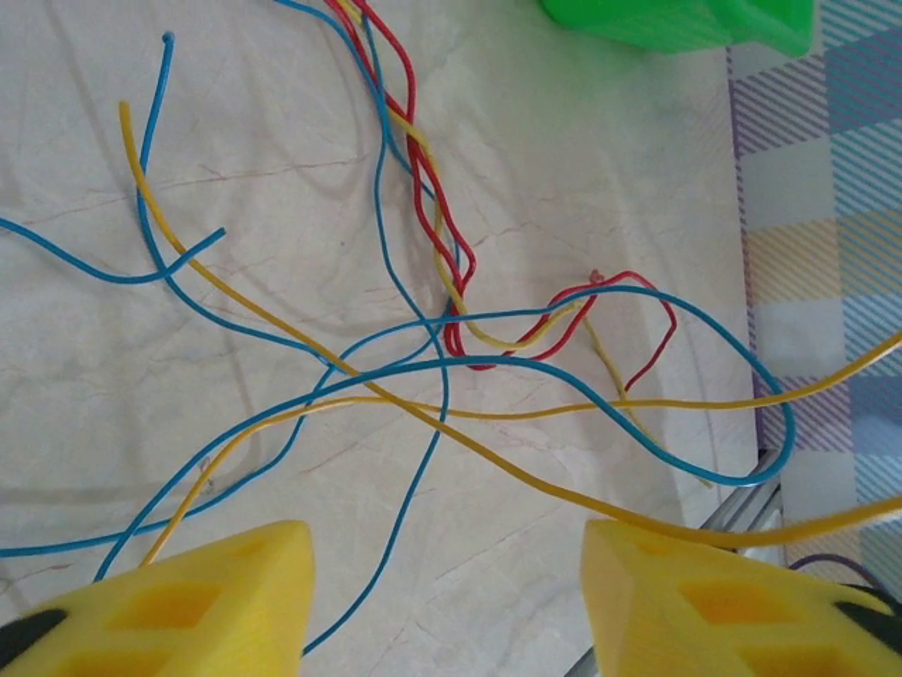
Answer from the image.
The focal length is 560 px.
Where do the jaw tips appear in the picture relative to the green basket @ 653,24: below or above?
Below.
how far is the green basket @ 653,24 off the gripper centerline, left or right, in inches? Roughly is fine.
Right 5 in.
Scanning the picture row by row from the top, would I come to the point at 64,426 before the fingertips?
Yes.
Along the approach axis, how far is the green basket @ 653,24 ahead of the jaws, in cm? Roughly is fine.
28 cm.
